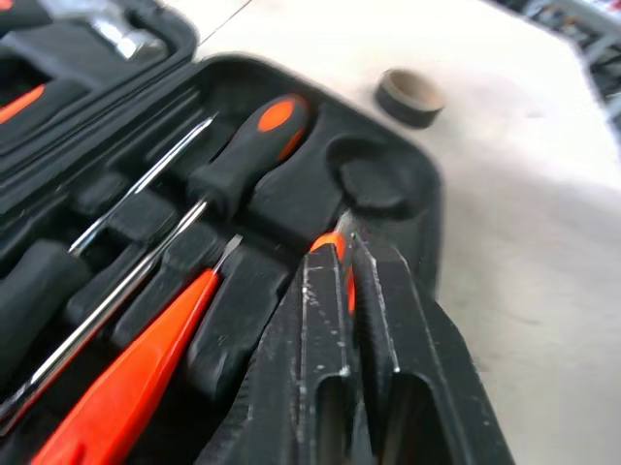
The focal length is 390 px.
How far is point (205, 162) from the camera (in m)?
0.163
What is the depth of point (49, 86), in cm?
15.3
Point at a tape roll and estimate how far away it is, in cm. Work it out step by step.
Location: (406, 94)
Edge pixels: (381, 78), (436, 115)
Size in pixels = √((436 − 381)² + (115 − 78)²) = 66 px
Actual size ≈ 4.7 cm
Distance from the camera = focal length × actual size / size in pixels = 390 × 4.7 / 66 = 27.8 cm
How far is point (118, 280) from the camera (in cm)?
11.8
